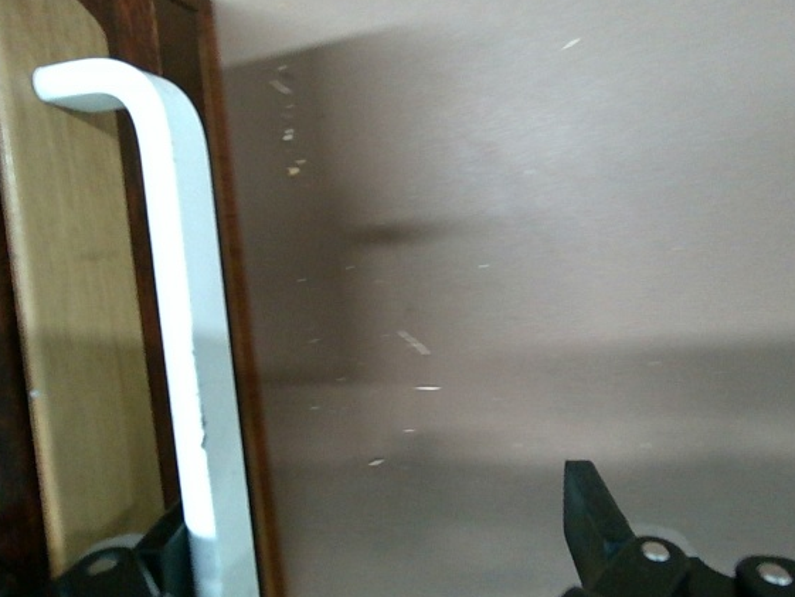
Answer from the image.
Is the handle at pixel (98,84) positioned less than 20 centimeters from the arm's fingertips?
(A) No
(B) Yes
B
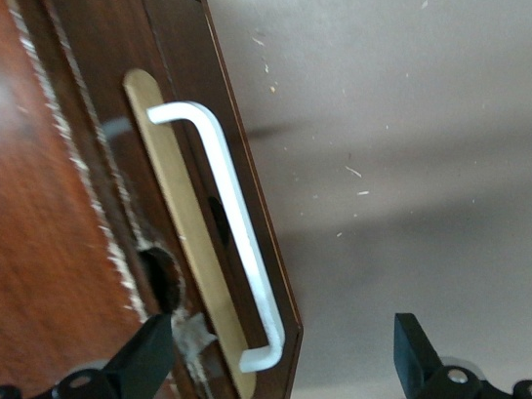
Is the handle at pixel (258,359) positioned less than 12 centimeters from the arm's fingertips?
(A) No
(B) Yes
B
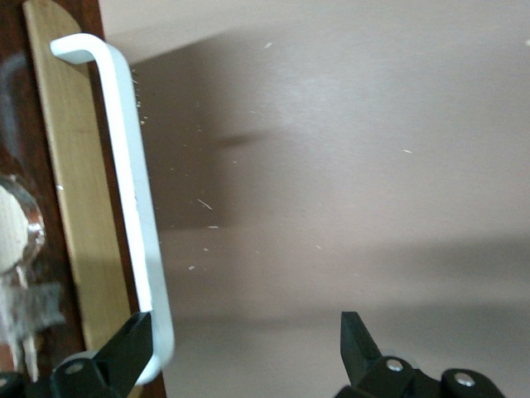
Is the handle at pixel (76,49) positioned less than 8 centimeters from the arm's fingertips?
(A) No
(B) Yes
A
